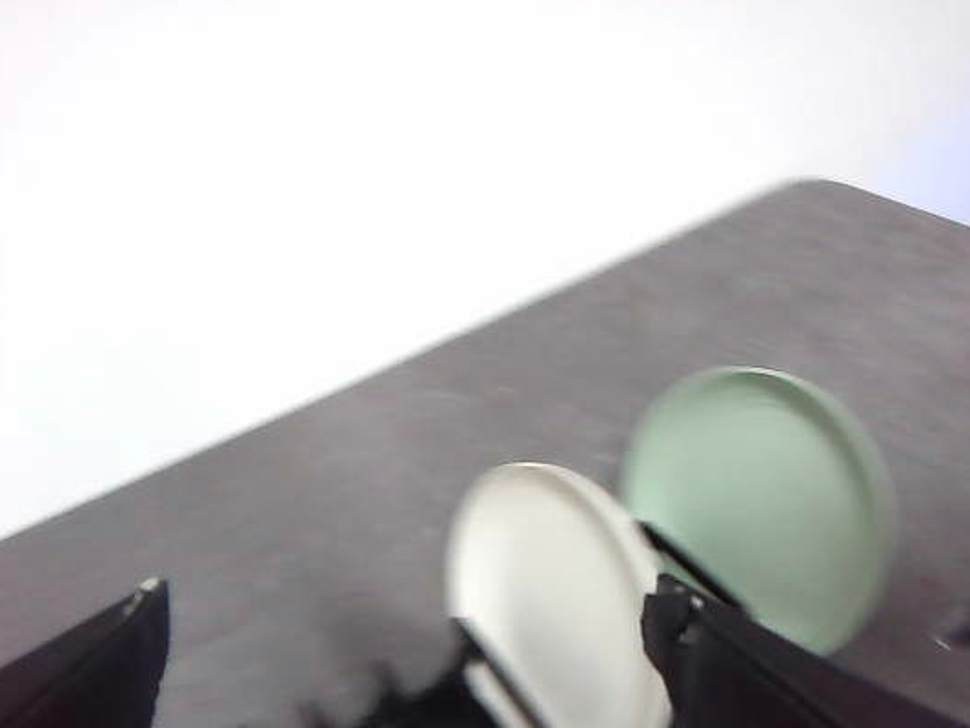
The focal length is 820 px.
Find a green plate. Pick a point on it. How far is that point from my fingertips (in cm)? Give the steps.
Where the fingertips would meet: at (410, 604), depth ≈ 13.3 cm
Green plate: at (750, 465), depth ≈ 57.6 cm
Forward = object depth - fingertip depth = 57.6 - 13.3 = 44.3 cm
Right of the fingertips ≈ 23.6 cm
Down from the fingertips ≈ -0.8 cm
Straight-line distance = √(forward² + right² + down²) = √(44.3² + 23.6² + (-0.8)²) = 50.2 cm
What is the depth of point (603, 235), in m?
0.995
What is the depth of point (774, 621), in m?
0.550
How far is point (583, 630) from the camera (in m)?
0.519
